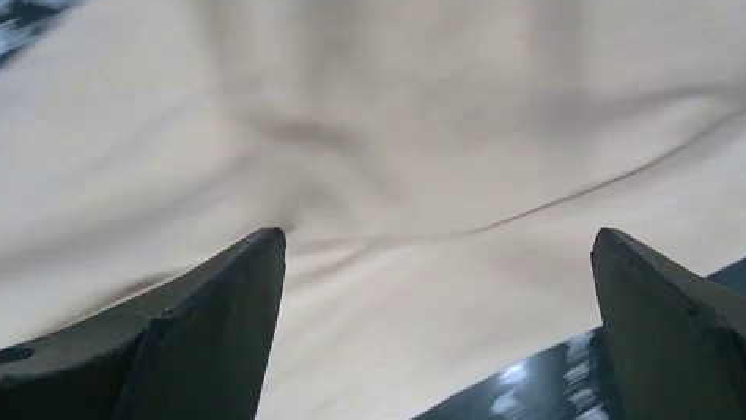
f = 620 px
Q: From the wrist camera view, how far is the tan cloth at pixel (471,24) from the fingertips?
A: 10.7 cm
